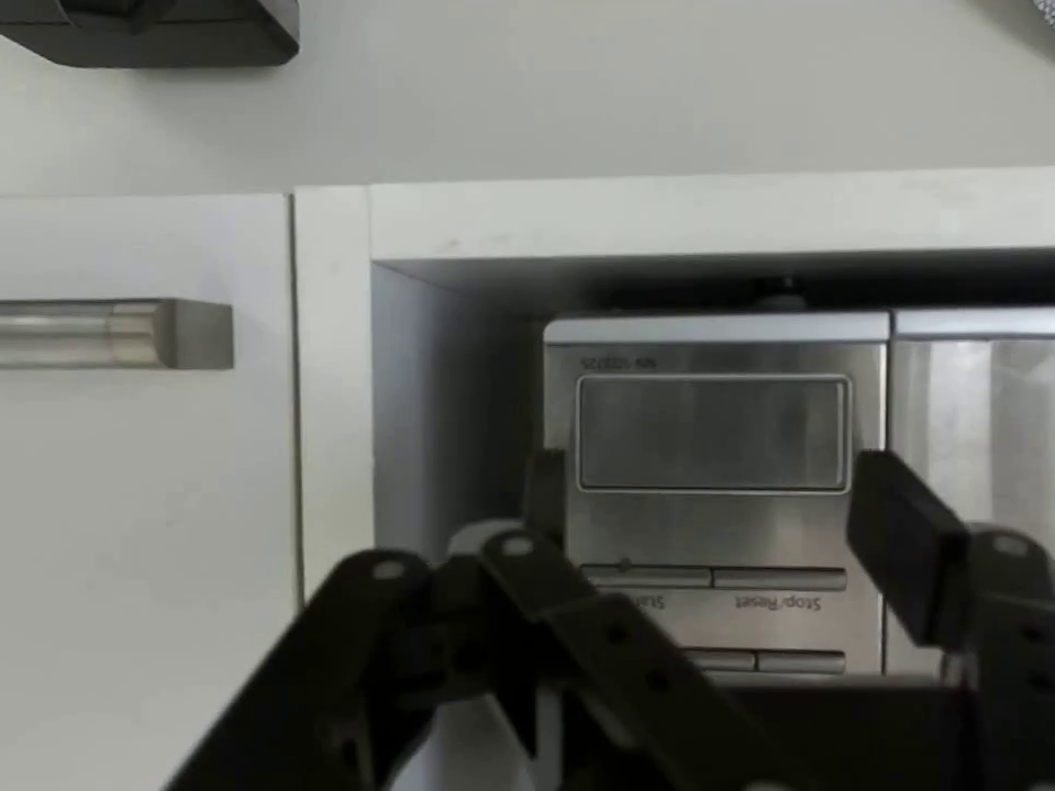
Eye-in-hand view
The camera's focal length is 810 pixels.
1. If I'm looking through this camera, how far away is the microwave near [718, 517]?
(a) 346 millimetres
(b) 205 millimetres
b
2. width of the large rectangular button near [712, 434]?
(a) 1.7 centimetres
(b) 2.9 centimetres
b
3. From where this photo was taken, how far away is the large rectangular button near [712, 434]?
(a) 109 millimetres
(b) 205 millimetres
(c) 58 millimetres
b
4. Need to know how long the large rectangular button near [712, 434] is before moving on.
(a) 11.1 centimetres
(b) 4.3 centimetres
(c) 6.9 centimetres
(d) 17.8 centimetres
c
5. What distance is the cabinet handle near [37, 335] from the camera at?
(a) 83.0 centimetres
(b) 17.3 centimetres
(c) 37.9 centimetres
b
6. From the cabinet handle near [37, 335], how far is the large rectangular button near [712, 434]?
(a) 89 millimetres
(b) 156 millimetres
b
